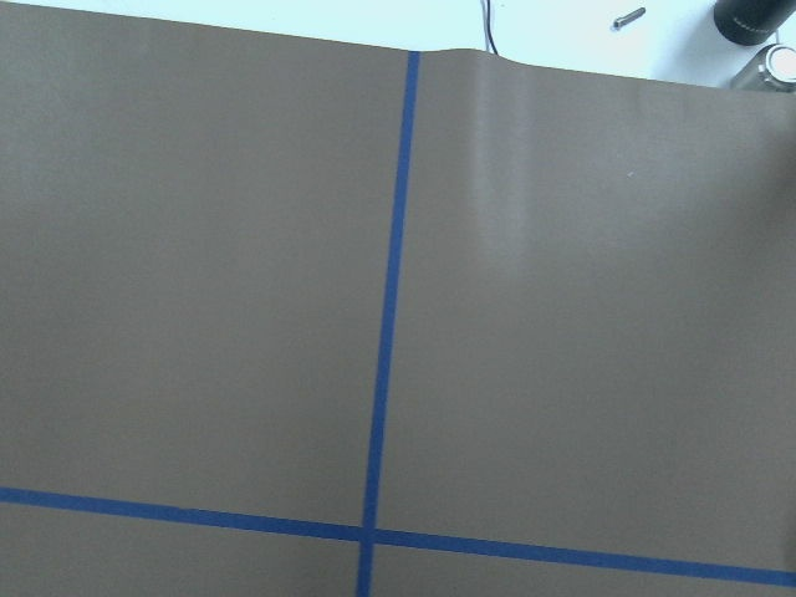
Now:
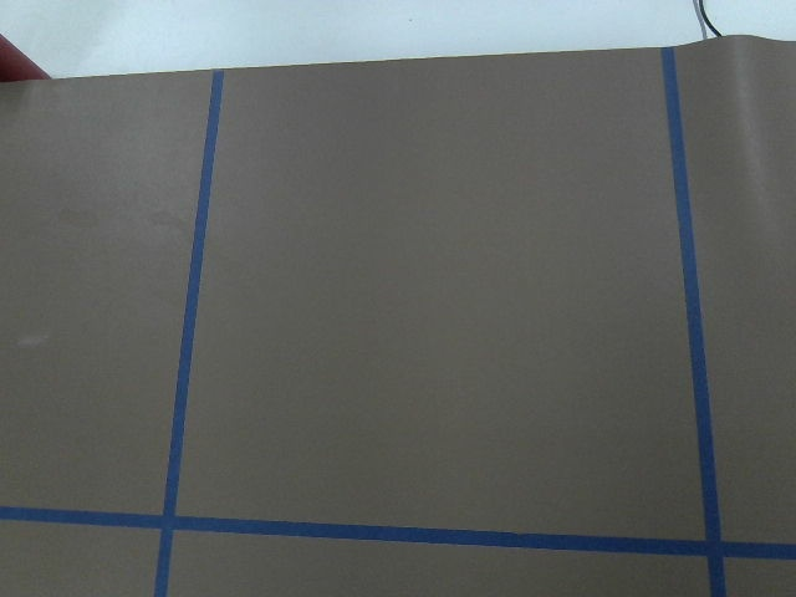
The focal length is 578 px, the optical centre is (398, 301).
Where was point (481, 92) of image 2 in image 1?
[228, 66]
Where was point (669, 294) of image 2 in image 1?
[371, 287]
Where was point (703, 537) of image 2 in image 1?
[359, 524]
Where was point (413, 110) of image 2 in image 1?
[155, 73]
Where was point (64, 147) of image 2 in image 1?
out of view
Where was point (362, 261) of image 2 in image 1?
[72, 221]
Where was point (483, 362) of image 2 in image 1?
[177, 336]
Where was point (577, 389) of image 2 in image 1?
[266, 372]
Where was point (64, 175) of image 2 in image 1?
out of view
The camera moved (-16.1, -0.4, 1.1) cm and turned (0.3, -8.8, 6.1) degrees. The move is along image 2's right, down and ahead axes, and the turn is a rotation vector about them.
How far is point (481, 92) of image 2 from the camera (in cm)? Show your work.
In image 1: (228, 66)
Lens distortion: small
Corrected for the turn = (228, 66) rotated by (-0.3, 8.8, -6.1) degrees = (298, 92)
Parallax in x = 298 − 481 = -183 px
Pixels from centre = 298 − 398 = -100 px
Depth = (focal length × move right − pixels from centre × move ahead) / parallax = (578 × (-16.1) − (-100) × 1.1) / (-183) = (-9305.8 − (-110)) / (-183) = -9195.8 / (-183) = 50.3 cm
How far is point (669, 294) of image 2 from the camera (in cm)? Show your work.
In image 1: (371, 287)
Lens distortion: small
Corrected for the turn = (371, 287) rotated by (-0.3, 8.8, -6.1) degrees = (459, 288)
Parallax in x = 459 − 669 = -210 px
Pixels from centre = 459 − 398 = 61 px
Depth = (focal length × move right − pixels from centre × move ahead) / parallax = (578 × (-16.1) − 61 × 1.1) / (-210) = (-9305.8 − 67.1) / (-210) = -9372.9 / (-210) = 44.6 cm
